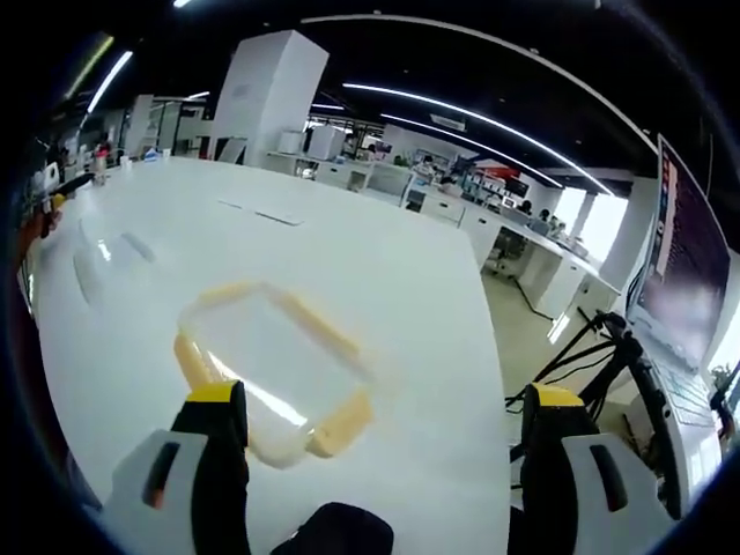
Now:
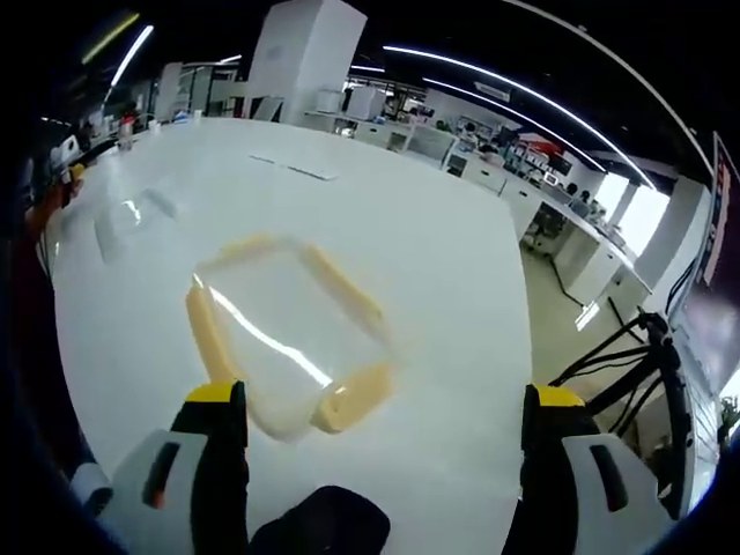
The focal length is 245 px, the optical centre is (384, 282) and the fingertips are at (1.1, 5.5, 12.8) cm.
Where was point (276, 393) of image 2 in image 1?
[270, 427]
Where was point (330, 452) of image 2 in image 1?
[325, 474]
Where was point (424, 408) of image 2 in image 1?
[408, 429]
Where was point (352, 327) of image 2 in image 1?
[331, 363]
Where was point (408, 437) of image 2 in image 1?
[396, 455]
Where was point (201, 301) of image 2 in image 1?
[189, 348]
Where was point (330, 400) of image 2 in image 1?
[321, 427]
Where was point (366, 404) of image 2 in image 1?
[354, 430]
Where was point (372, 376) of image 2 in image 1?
[357, 404]
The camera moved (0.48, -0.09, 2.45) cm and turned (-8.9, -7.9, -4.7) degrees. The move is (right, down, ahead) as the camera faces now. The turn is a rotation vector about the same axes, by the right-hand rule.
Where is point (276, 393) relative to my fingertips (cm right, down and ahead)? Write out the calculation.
Same point in image 1: (270, 427)
Lens distortion: too large to triangulate
Depth by eye ≈ 15.8 cm
Right of the camera ≈ -8.2 cm
Down from the camera ≈ 8.4 cm
Offset = (right, down, depth) - fingertips = (-8.2, 8.4, 15.8) - (1.1, 5.5, 12.8) = (-9.3, 2.9, 3.0) cm
If I closed now, would that point be between the fingertips? no
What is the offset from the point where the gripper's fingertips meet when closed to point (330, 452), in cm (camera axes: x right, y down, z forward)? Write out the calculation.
Same point in image 1: (325, 474)
Lens distortion: too large to triangulate
Depth by eye ≈ 13.7 cm
Right of the camera ≈ -3.8 cm
Down from the camera ≈ 11.9 cm
Offset = (right, down, depth) - fingertips = (-3.8, 11.9, 13.7) - (1.1, 5.5, 12.8) = (-4.9, 6.4, 0.9) cm
If I closed now, would that point be between the fingertips? no
